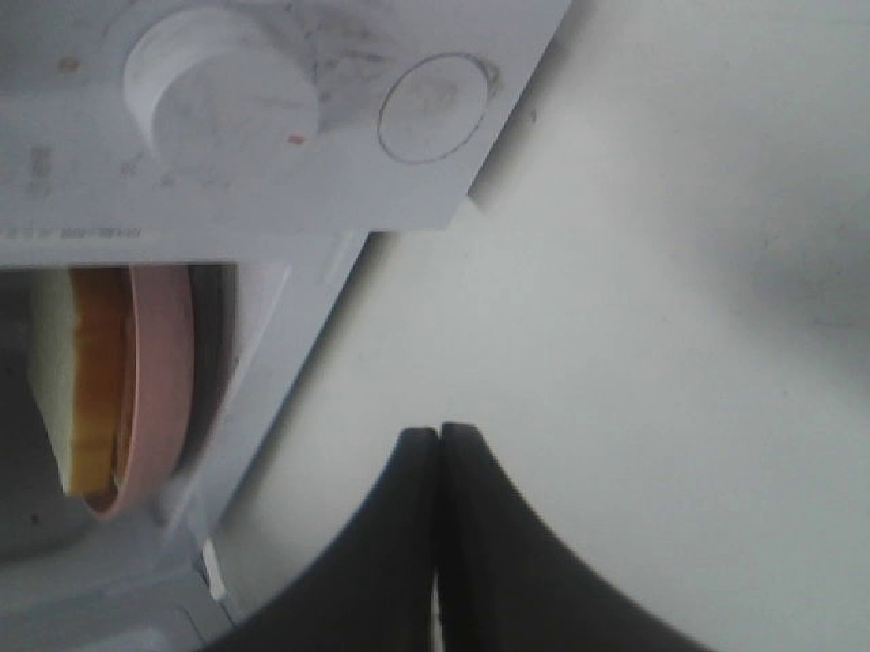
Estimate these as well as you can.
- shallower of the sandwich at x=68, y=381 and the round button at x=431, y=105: the round button
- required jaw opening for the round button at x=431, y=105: 3.5 cm
